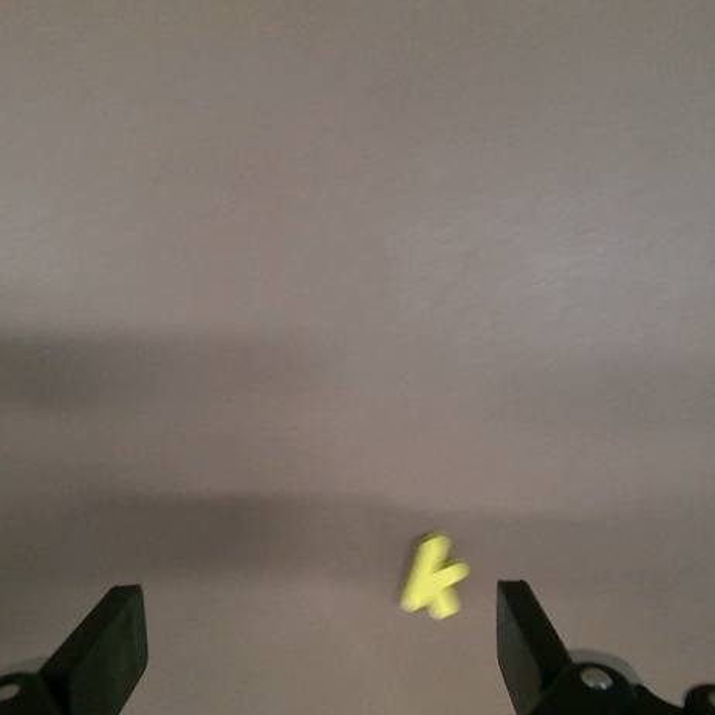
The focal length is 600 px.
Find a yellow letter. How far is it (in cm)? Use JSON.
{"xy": [432, 579], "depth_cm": 26.8}
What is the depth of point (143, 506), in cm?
26.1
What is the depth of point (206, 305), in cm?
25.5
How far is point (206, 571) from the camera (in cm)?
26.6
